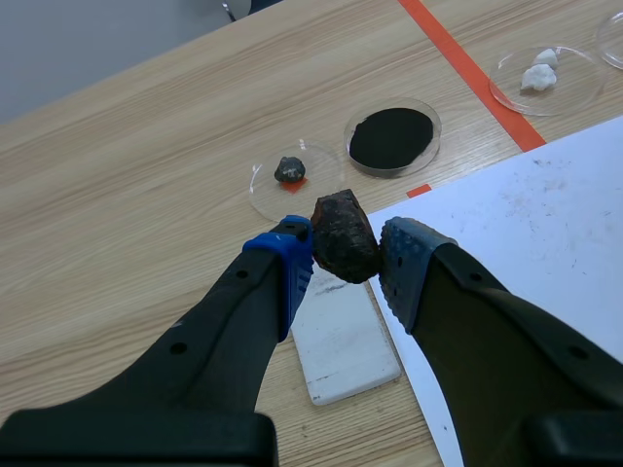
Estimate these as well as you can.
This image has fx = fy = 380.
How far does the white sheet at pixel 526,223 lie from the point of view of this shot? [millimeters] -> Somewhere near 283 millimeters.
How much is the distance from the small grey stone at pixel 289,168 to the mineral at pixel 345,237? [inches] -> It's about 9 inches.
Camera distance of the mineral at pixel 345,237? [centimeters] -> 14 centimeters.
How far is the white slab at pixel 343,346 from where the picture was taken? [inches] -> 10 inches.
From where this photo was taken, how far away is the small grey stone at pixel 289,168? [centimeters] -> It's about 35 centimeters away.
